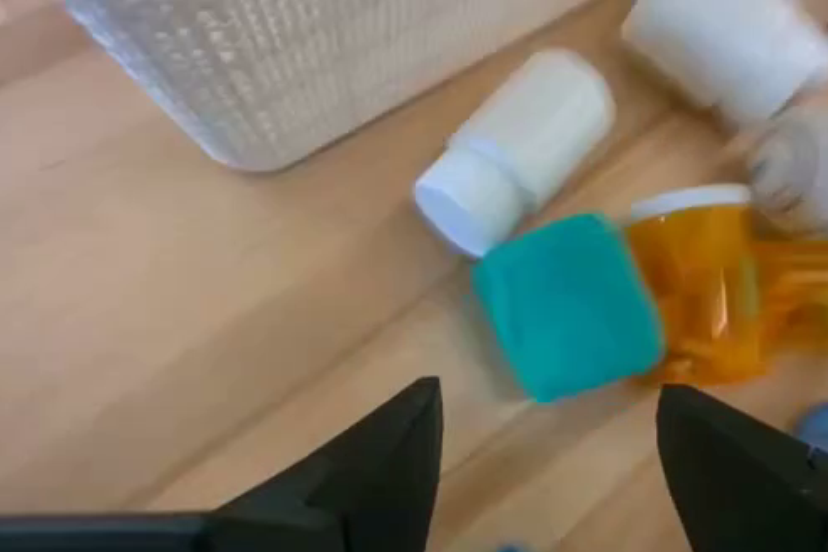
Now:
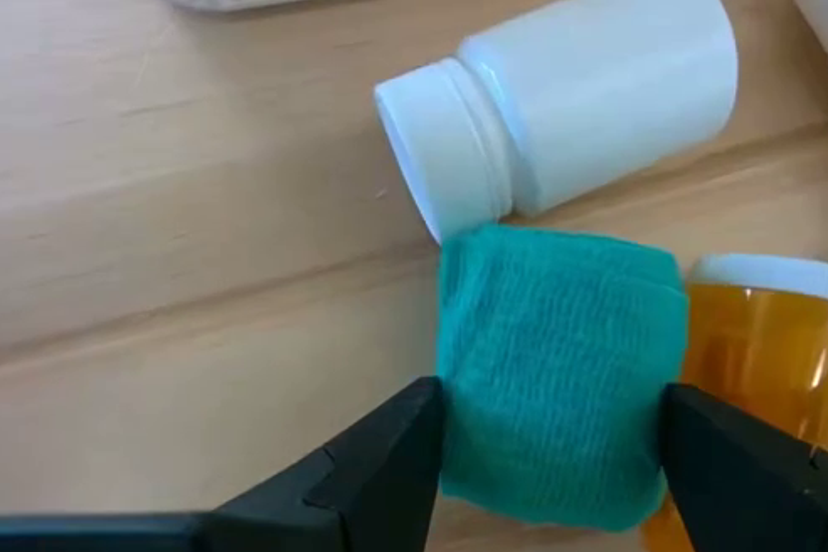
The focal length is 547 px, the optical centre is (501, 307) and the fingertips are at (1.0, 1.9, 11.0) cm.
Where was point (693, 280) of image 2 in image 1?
[629, 223]
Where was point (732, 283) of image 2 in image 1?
[651, 216]
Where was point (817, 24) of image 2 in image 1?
[642, 51]
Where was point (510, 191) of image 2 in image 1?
[520, 206]
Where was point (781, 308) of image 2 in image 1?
[685, 218]
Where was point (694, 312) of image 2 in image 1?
[634, 242]
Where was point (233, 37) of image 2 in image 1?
[287, 182]
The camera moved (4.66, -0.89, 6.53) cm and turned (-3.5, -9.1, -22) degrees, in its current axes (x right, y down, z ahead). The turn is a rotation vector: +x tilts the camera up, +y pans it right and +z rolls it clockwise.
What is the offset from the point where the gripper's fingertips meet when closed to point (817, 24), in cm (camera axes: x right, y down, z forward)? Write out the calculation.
Match in image 1: (642, 51)
Lens distortion: small
Without the rotation = (642, 51) rotated by (3.5, 9.1, 22) degrees = (847, 87)
Parallax in y = 87 − 24 = 63 px
Pixels from centre = 87 − 307 = -220 px
Depth = (focal length × move down − pixels from centre × move ahead) ÷ parallax = (547 × (-0.89) − (-220) × 6.53) ÷ 63 = (-486.83 − (-1436.6)) ÷ 63 = 949.77 ÷ 63 = 15.1 cm
Right of the camera = (x − centre x) × depth ÷ focal length = (817 − 501) × 15.1 ÷ 547 = 8.7 cm
Down from the camera = (y − centre y) × depth ÷ focal length = (24 − 307) × 15.1 ÷ 547 = -7.8 cm
Offset = (right, down, depth) − fingertips = (8.7, -7.8, 15.1) − (1.0, 1.9, 11.0) = (7.7, -9.7, 4.1) cm
Is that point where the fingertips would close? no
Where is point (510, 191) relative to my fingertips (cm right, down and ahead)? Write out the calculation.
Match in image 1: (520, 206)
Lens distortion: small
Without the rotation = (520, 206) rotated by (3.5, 9.1, 22) degrees = (652, 201)
Parallax in x = 652 − 510 = 142 px
Pixels from centre = 652 − 501 = 151 px
Depth = (focal length × move right − pixels from centre × move ahead) ÷ parallax = (547 × 4.66 − 151 × 6.53) ÷ 142 = (2549.02 − 986.03) ÷ 142 = 1562.99 ÷ 142 = 11.0 cm
Right of the camera = (x − centre x) × depth ÷ focal length = (510 − 501) × 11.0 ÷ 547 = 0.2 cm
Down from the camera = (y − centre y) × depth ÷ focal length = (191 − 307) × 11.0 ÷ 547 = -2.3 cm
Offset = (right, down, depth) − fingertips = (0.2, -2.3, 11.0) − (1.0, 1.9, 11.0) = (-0.8, -4.2, 0.0) cm
Is that point where the fingertips would close? no
